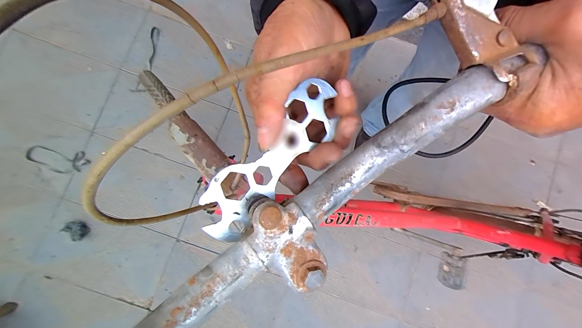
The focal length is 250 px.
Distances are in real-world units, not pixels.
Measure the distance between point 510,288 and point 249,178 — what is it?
5.680 feet

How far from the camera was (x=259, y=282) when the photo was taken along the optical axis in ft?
3.850

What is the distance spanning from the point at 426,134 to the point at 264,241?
10.9 cm

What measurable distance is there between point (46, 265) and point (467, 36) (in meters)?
1.677

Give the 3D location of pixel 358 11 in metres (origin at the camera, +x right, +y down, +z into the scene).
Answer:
(0.049, -0.111, 0.186)

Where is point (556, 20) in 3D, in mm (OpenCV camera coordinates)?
(127, -69, 122)

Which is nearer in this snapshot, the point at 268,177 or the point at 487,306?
the point at 268,177

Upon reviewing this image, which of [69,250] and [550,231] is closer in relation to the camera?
[550,231]

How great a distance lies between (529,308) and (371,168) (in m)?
1.753

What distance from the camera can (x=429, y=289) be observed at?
4.083 ft

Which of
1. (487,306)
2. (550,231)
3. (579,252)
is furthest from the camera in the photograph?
(487,306)

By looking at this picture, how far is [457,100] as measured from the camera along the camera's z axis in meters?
0.136

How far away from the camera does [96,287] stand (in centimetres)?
105.4

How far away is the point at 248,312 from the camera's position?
114.3cm

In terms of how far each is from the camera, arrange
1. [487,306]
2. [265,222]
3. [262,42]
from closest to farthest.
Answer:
[265,222] → [262,42] → [487,306]

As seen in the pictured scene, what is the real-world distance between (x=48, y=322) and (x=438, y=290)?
1807mm

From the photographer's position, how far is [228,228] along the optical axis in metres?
0.161

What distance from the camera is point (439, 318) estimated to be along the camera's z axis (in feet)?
3.981

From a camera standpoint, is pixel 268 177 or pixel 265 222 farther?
pixel 268 177

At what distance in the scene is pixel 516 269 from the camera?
1332 millimetres

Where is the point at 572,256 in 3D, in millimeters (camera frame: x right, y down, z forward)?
(501, 164, 454)

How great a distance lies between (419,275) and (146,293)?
1312 mm

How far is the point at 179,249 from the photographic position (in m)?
1.250
